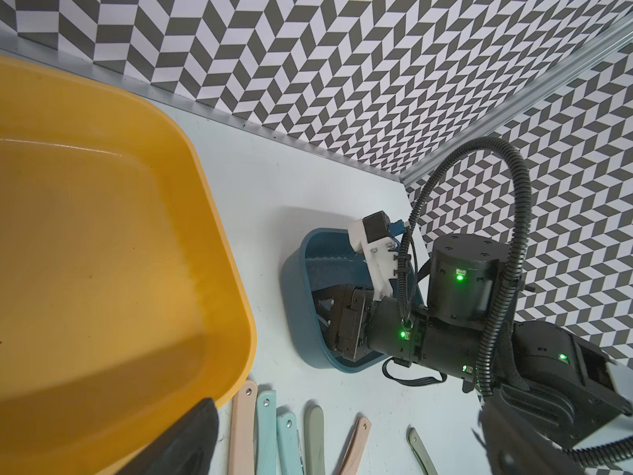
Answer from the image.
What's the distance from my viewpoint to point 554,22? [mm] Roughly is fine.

roughly 419 mm

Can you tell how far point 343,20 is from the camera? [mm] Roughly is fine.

roughly 334 mm

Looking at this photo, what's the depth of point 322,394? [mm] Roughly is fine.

roughly 322 mm

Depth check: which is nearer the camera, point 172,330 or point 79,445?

point 79,445

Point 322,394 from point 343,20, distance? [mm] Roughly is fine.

roughly 430 mm

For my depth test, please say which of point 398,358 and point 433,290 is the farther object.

point 398,358

